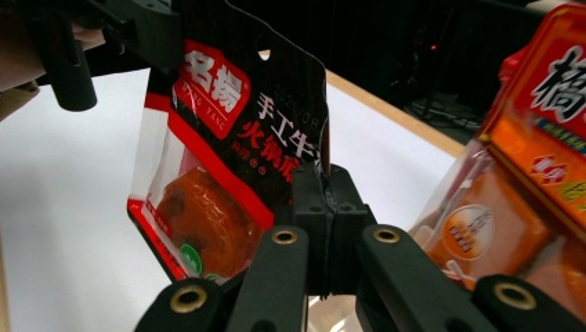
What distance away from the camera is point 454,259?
0.19 m

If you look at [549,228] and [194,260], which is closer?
[549,228]

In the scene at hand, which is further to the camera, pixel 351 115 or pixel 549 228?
pixel 351 115

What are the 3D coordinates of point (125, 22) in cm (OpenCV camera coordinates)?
(-6.6, -5.7, 11.8)

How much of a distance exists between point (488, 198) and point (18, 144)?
0.51m

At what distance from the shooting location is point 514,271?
0.492ft

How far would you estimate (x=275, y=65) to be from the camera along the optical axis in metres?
0.10

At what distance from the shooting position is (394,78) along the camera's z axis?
1.77 m

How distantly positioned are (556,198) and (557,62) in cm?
7.6

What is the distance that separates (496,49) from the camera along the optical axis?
176.7 centimetres

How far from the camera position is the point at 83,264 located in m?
0.27

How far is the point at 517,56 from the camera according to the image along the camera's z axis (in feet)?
0.62

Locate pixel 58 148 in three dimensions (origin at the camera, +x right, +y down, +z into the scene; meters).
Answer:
(-0.296, -0.022, 0.377)

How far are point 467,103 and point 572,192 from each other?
2.19 m

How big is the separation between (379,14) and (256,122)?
1679 millimetres

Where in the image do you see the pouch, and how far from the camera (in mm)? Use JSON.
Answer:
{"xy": [221, 173], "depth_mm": 152}

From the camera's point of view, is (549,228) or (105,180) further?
(105,180)

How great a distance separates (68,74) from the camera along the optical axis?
0.627 feet
